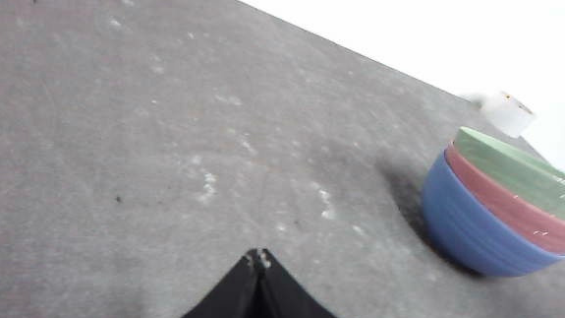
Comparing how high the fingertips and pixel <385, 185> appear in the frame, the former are lower.
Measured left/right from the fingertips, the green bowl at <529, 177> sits 8.7 in right.
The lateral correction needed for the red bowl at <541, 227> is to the right.
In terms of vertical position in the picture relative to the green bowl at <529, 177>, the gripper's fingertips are further down.
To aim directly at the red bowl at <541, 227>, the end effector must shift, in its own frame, down.
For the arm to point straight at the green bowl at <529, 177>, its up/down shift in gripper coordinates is 2.4 in down.
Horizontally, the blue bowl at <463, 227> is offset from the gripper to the right.
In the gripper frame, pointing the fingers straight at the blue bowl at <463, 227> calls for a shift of 7.4 in right and 4.7 in down.
